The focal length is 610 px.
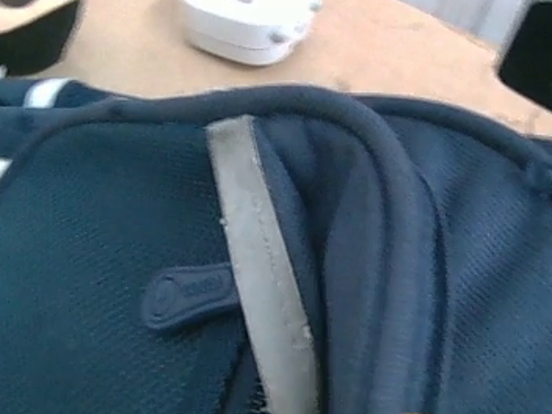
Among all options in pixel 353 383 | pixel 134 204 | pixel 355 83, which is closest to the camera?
pixel 353 383

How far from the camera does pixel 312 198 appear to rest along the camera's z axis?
0.362 ft

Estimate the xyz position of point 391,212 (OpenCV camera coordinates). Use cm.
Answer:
(1.8, 0.1, 9.4)

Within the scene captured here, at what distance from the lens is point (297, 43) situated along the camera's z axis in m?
0.52

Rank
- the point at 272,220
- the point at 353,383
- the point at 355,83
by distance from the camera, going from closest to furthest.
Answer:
1. the point at 353,383
2. the point at 272,220
3. the point at 355,83

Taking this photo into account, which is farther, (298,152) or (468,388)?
(298,152)

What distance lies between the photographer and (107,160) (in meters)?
0.15

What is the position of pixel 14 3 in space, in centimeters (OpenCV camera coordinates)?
(-15.9, -12.4, 38.8)

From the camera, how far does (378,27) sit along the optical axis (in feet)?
1.83

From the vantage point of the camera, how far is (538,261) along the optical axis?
0.10 m

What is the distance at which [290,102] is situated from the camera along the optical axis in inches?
4.60

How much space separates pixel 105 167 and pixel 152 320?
43 millimetres

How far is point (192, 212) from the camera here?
138 millimetres

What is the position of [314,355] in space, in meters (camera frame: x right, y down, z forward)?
(0.006, 0.022, 0.092)

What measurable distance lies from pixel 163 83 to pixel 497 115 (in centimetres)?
27.3

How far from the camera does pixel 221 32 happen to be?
0.47m

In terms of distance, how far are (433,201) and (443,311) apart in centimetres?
2.0

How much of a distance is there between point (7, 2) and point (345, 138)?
0.35 meters

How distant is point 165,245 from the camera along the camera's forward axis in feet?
0.45

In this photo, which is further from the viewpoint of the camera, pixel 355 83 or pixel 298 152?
pixel 355 83

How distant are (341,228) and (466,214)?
0.90 inches

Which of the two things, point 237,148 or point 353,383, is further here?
point 237,148
